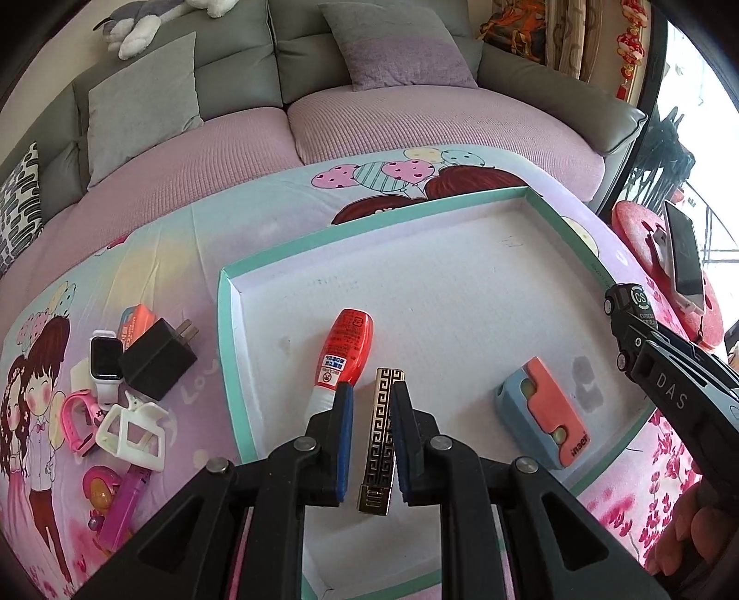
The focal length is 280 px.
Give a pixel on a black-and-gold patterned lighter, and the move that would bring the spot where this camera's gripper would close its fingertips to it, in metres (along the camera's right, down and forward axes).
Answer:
[382, 439], offset (0.008, 0.027, 0.005)

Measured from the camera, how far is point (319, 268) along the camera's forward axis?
22.0 cm

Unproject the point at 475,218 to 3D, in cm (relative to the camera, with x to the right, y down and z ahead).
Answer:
(10.0, -9.4, 24.1)

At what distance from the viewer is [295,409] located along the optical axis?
165 millimetres

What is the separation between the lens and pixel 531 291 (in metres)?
0.201

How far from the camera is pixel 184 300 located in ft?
0.711

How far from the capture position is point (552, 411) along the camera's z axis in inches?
5.32

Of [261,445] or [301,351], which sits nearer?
[261,445]

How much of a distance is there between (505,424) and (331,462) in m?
0.124

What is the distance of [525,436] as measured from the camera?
0.452ft

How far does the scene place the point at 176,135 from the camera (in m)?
0.503

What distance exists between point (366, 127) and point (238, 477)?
0.509 m

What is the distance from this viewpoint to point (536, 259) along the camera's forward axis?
8.61 inches

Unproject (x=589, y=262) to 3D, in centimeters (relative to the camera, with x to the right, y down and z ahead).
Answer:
(19.6, -5.0, 19.2)

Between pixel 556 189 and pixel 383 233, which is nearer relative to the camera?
pixel 383 233

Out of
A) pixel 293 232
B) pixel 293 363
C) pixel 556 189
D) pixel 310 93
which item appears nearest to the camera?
pixel 293 363

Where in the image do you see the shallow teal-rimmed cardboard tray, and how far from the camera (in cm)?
(227,323), 17.3 cm

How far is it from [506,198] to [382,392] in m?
0.218

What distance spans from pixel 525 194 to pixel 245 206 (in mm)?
301
